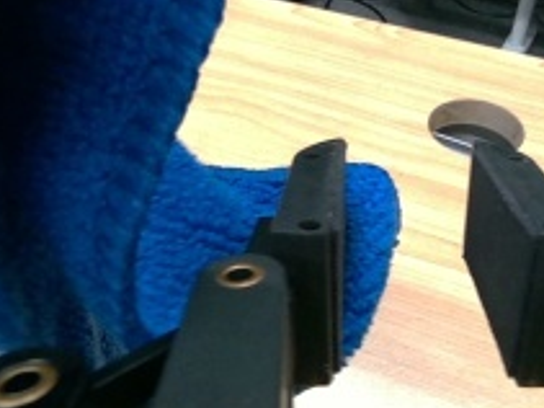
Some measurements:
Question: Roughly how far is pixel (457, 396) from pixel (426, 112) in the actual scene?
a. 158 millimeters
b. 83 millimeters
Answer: a.

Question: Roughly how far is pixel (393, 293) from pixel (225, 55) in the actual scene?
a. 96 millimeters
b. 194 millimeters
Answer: b.

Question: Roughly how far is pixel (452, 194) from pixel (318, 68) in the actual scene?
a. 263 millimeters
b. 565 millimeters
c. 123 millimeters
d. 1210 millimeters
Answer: c.

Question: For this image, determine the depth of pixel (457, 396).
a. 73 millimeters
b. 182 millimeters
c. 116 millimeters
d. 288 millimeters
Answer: b.

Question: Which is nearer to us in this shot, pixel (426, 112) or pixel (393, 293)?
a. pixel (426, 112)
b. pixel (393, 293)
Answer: b.

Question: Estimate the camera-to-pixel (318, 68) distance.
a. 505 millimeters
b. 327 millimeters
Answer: b.

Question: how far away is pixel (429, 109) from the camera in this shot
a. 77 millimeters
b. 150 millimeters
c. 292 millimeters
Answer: c.

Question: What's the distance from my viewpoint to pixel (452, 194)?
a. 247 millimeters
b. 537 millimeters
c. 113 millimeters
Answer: a.

